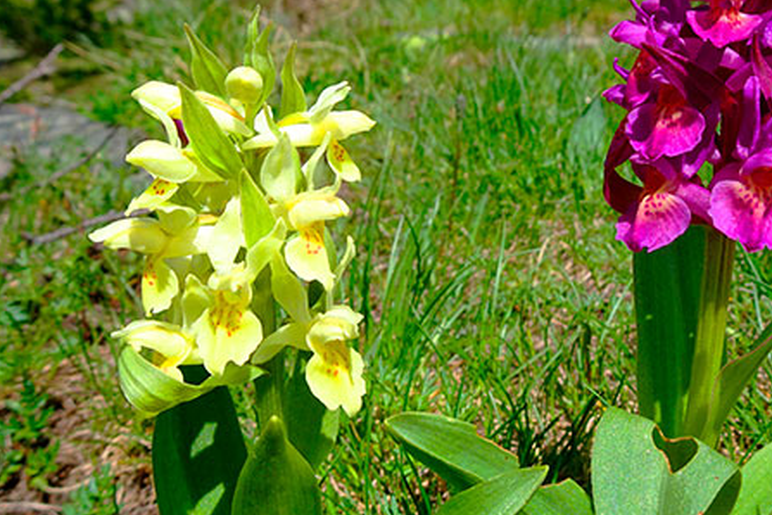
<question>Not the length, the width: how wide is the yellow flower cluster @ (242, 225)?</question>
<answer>Roughly 2.4 in.</answer>
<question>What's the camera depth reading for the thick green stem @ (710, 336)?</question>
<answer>Depth: 6.5 in.</answer>
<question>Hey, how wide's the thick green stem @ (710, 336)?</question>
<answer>Close to 0.2 in.</answer>
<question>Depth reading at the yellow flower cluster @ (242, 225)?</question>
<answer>Around 5.9 in.</answer>
